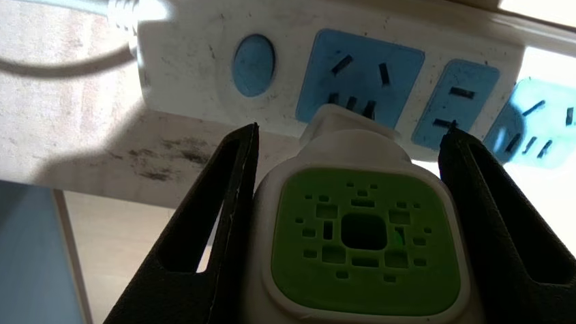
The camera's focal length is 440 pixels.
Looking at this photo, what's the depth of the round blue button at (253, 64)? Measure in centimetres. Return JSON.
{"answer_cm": 14.5}

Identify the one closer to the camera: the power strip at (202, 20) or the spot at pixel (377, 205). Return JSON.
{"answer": "spot at pixel (377, 205)"}

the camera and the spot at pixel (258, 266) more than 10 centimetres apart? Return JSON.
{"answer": false}

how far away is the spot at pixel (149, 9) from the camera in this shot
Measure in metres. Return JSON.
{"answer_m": 0.139}

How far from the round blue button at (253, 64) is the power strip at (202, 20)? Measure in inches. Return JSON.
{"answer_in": 0.8}

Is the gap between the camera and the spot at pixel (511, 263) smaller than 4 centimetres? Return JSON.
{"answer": false}

